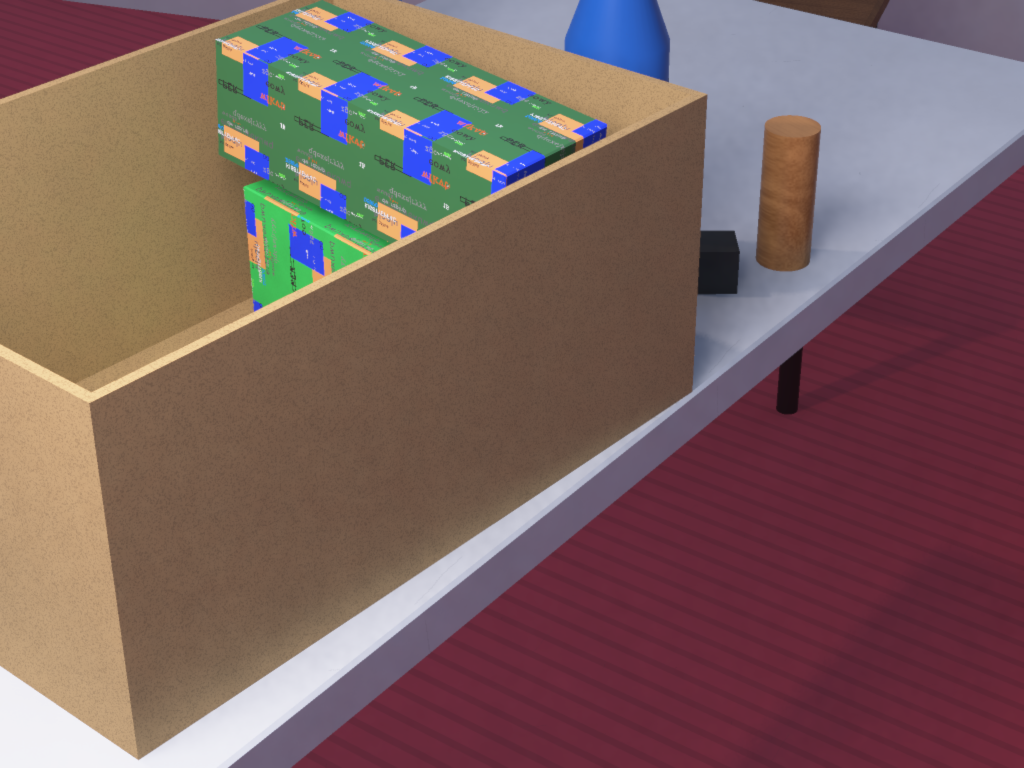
Seen from the camera, the box @ column 380, row 120 lies at a depth of 0.925 meters.
In this image, the depth of the block @ column 718, row 262 is roughly 1.110 meters.
Relative to the camera, the cylinder @ column 787, row 192 sits at a depth of 1.118 meters.
